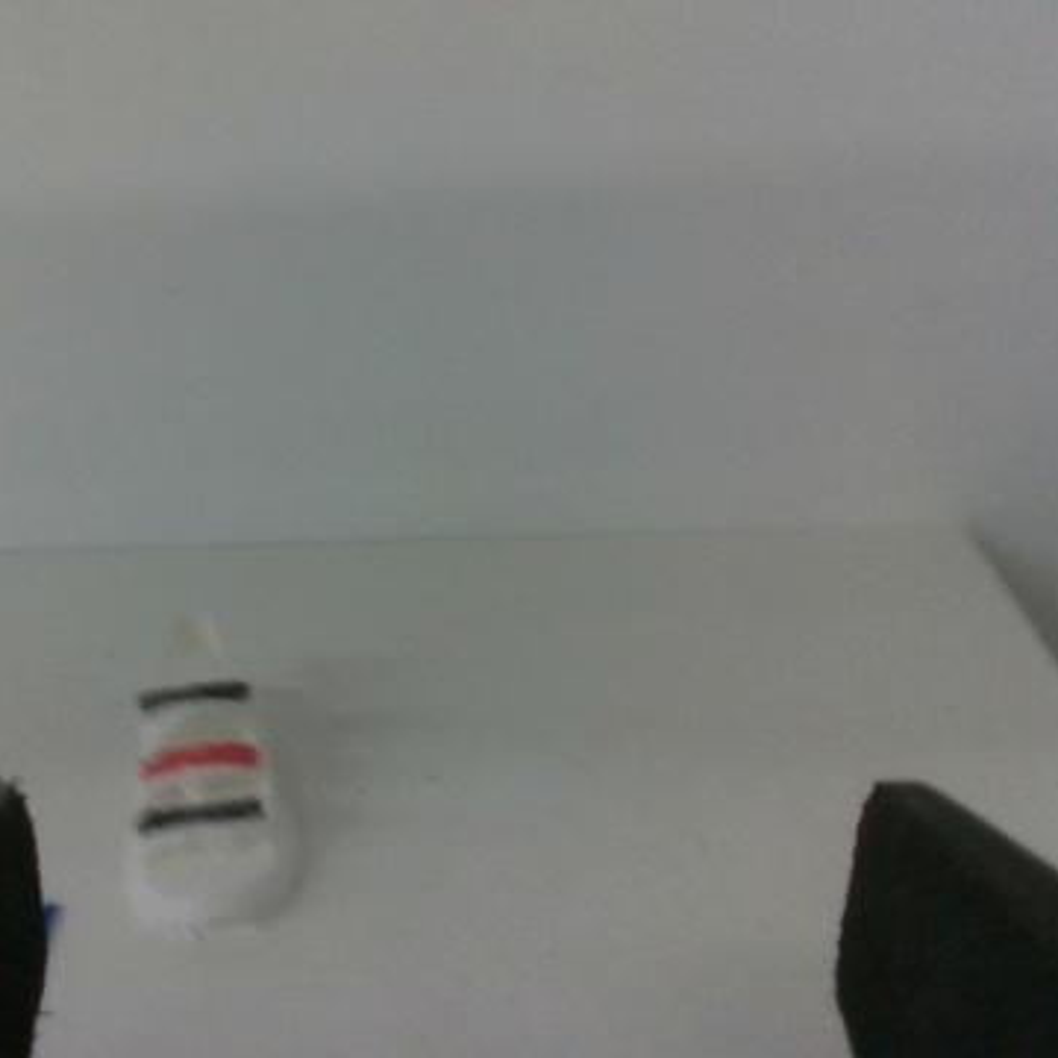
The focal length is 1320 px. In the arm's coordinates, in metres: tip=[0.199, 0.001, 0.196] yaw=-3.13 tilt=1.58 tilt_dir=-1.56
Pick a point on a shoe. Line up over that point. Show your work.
Shoe: pixel (213, 815)
Where the gripper would land: below the image
Offset right in the image ≈ -0.068 m
Offset up in the image ≈ 0.292 m
Image right, in the arm's axes = (cos(yaw), sin(yaw)) = (cos(-3.13), sin(-3.13)) = (-1.000, -0.012)
Image up, in the arm's axes = (-sin(yaw), cos(yaw)) = (0.012, -1.000)
Move = offset right × image right + offset up × image up = -0.068 × (-1.000, -0.012) + 0.292 × (0.012, -1.000) = (0.072, -0.291) m
Goal = tip + move = (0.199, 0.001) + (0.072, -0.291) = (0.271, -0.290) m
Length of the move = √(0.072² + (-0.291)²) = 0.300 m
Lined up to begin with (within 0.02 m)? 0.300 ≥ 0.02, so no
